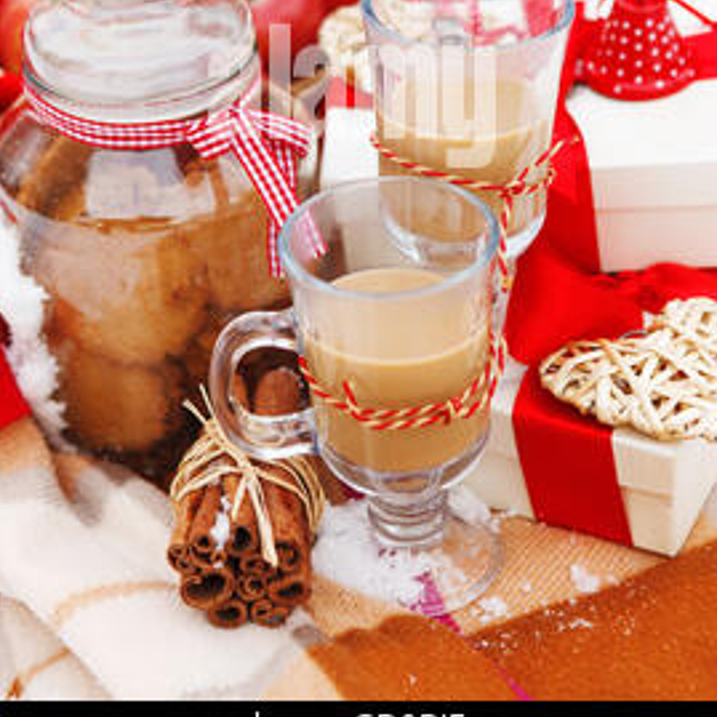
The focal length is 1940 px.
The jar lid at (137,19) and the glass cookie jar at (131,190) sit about 59 mm from each other.
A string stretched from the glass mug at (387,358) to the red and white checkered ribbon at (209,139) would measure 111 mm.
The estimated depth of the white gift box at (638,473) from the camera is 653 mm.
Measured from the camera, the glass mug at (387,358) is 607 mm away.
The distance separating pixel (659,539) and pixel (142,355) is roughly 192 mm.
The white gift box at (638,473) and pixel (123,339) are 186 mm apart.
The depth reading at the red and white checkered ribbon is 671 mm.
